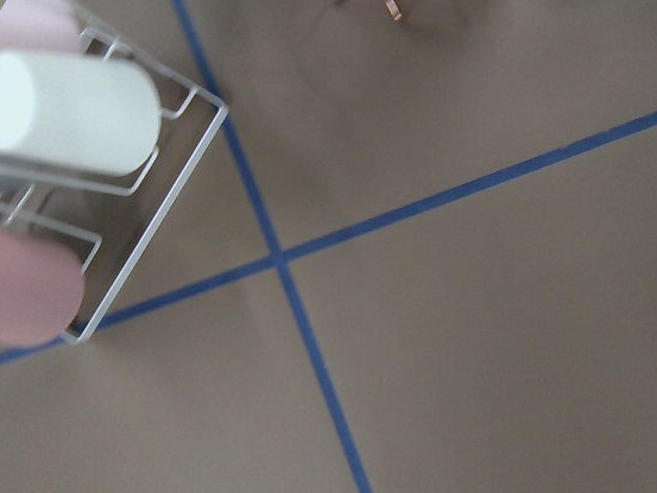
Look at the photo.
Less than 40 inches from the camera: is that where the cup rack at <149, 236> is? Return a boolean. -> True
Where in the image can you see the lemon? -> Lemon not visible
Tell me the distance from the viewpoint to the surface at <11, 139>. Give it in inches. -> ~12.3 inches
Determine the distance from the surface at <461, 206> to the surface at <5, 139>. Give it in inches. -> ~11.9 inches
